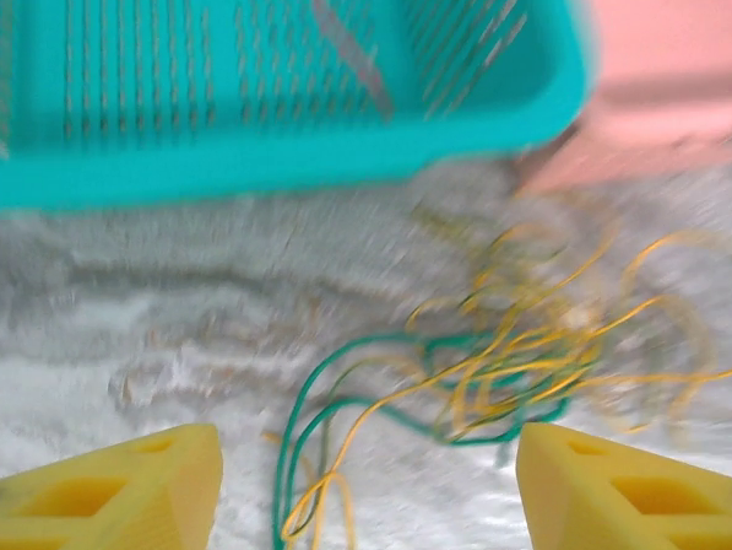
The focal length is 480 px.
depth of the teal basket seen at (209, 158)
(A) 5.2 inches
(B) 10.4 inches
A
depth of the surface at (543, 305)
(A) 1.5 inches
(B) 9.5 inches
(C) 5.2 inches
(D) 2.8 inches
B
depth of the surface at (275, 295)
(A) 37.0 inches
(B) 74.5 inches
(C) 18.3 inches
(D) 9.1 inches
D
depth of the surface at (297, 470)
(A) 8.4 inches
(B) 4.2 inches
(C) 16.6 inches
A
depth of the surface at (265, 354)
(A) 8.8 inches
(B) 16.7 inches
A
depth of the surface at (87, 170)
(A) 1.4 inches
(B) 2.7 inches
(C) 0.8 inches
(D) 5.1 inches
D
